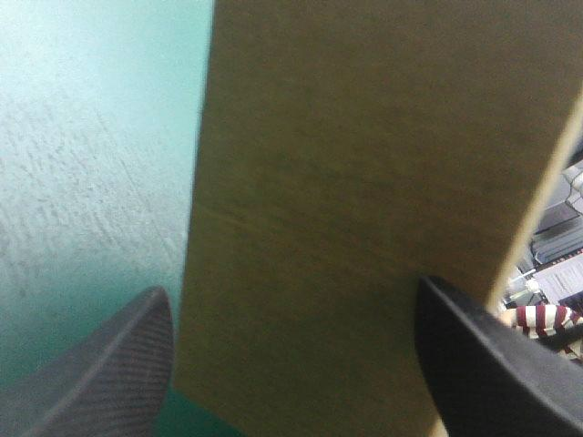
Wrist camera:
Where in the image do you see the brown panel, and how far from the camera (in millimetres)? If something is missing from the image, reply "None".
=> [364, 201], 121 mm
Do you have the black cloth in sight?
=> No.
